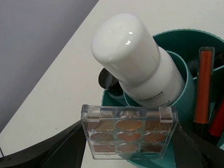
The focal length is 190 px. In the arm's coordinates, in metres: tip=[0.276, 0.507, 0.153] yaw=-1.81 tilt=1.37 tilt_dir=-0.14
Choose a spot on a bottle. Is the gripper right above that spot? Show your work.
Bottle: at (138, 62)
Spot straight below the gripper: (129, 126)
Offset right in the image: about 0.029 m
Offset up in the image: about 0.020 m
Image right, in the arm's axes = (cos(yaw), sin(yaw)) = (cos(-1.81), sin(-1.81)) = (-0.237, -0.972)
Image up, in the arm's axes = (-sin(yaw), cos(yaw)) = (0.972, -0.237)
Move = offset right * image right + offset up * image up = 0.029 * (-0.237, -0.972) + 0.020 * (0.972, -0.237) = (0.013, -0.033) m
New position = tip + move = (0.276, 0.507) + (0.013, -0.033) = (0.289, 0.474) m
Distance to move = sqrt(0.013^2 + (-0.033)^2) = 0.035 m
Lined up (within 0.02 m)? 0.035 >= 0.02, so no
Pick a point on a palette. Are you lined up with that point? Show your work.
Palette: at (128, 129)
Spot straight below the gripper: (129, 126)
Offset right in the image: about 0.008 m
Offset up in the image: about -0.008 m
Image right, in the arm's axes = (cos(yaw), sin(yaw)) = (cos(-1.81), sin(-1.81)) = (-0.237, -0.972)
Image up, in the arm's axes = (-sin(yaw), cos(yaw)) = (0.972, -0.237)
Move = offset right * image right + offset up * image up = 0.008 * (-0.237, -0.972) + (-0.008) * (0.972, -0.237) = (-0.010, -0.006) m
New position = tip + move = (0.276, 0.507) + (-0.010, -0.006) = (0.266, 0.501) m
Distance to move = sqrt((-0.010)^2 + (-0.006)^2) = 0.012 m
Lined up (within 0.02 m)? 0.012 < 0.02, so yes
